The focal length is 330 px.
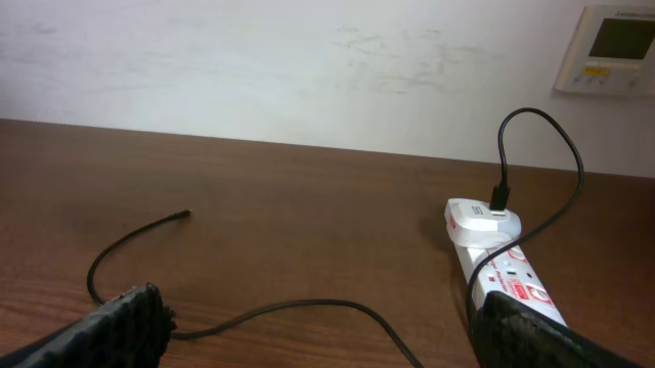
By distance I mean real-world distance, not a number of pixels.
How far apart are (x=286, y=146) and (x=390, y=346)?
42.4cm

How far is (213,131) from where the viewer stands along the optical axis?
63.7 cm

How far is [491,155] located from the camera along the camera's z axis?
0.610 meters

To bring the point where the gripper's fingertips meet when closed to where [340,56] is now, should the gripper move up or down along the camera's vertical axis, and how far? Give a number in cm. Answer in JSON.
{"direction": "up", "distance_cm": 24.5}

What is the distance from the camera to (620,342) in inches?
11.43

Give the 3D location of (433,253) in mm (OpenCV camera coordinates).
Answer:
(125, 81, 381)

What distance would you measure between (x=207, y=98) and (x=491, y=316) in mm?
609

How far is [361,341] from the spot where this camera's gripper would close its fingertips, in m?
0.209

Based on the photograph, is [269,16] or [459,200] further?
[269,16]

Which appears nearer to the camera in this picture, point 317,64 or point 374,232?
point 374,232

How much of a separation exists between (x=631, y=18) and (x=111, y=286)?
752mm

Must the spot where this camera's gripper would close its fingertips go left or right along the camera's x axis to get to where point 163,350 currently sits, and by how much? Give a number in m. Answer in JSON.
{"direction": "left", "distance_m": 0.046}

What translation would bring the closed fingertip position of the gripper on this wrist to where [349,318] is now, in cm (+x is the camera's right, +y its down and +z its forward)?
(2.2, 8.7, 20.2)

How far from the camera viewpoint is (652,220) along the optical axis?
0.472 m

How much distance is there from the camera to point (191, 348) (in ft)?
0.860

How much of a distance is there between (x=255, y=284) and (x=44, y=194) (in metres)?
0.336

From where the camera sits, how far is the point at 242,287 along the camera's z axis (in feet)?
1.050

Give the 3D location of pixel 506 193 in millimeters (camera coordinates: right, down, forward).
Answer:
(189, 11, 344)

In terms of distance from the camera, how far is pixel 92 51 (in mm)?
584

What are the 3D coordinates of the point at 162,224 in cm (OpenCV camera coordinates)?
(-19.5, 5.0, 39.7)

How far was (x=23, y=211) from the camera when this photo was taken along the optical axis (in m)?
0.404

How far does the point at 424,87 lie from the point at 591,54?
0.822ft

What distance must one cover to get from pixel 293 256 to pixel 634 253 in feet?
1.361

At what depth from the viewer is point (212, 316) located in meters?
0.289

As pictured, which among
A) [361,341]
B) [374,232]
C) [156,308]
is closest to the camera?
[156,308]

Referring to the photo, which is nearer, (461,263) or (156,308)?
(156,308)

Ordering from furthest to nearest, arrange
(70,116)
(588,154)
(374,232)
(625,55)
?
(70,116) → (588,154) → (625,55) → (374,232)
